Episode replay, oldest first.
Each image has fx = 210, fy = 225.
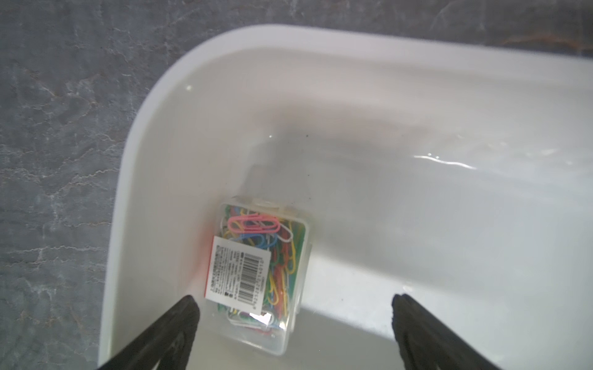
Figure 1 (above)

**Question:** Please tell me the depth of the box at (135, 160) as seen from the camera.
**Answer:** 7.1 centimeters

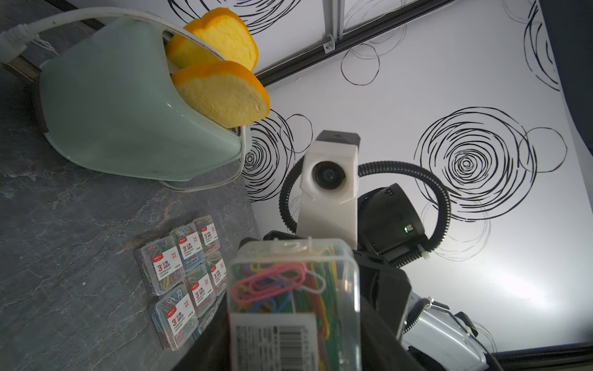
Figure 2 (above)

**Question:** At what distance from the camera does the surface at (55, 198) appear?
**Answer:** 22.9 centimeters

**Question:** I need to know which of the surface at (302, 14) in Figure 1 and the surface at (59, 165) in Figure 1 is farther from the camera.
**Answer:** the surface at (59, 165) in Figure 1

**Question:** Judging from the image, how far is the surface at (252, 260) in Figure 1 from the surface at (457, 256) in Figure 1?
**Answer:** 10.7 centimeters

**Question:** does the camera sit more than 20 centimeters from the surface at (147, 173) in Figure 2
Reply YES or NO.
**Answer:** YES

